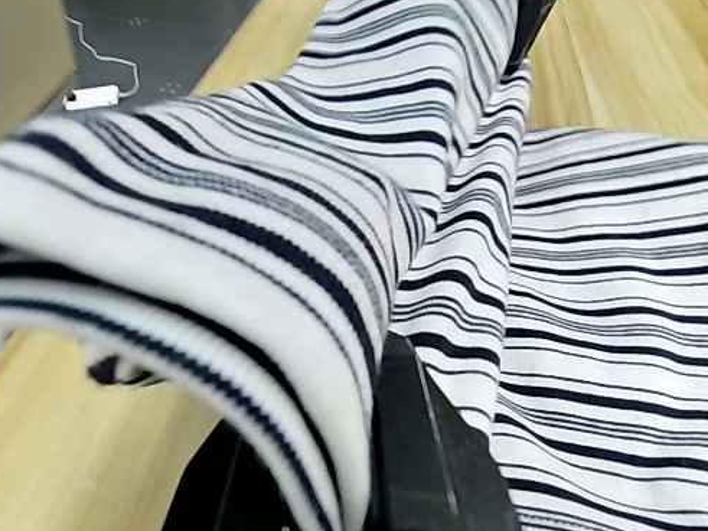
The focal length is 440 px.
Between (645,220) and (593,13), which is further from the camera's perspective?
(593,13)

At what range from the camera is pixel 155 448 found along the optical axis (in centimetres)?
14.0

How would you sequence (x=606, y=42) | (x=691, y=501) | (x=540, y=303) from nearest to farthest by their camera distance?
(x=691, y=501) < (x=540, y=303) < (x=606, y=42)

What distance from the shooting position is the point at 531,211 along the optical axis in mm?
210

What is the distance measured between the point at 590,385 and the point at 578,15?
1.160ft

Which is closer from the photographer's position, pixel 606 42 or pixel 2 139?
pixel 2 139

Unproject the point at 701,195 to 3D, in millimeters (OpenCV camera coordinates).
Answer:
(164, -33, 213)

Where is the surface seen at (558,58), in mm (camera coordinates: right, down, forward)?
(146, -147, 331)

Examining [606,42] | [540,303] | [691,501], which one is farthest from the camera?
[606,42]

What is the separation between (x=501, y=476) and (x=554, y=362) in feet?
0.349

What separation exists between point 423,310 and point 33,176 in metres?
0.109

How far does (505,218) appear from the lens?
186 millimetres

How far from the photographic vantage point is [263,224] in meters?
0.066

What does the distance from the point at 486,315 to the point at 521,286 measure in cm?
3.7

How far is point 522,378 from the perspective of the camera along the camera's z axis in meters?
0.147

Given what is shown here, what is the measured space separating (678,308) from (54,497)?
9.12 inches

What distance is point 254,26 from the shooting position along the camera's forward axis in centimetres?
36.8

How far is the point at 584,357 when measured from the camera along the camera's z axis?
15.5 cm

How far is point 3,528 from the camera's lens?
12.4 centimetres

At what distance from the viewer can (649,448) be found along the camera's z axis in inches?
5.31

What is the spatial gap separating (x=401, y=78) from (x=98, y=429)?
0.152 metres

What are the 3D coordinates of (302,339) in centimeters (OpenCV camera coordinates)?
(-0.7, 1.0, 6.0)
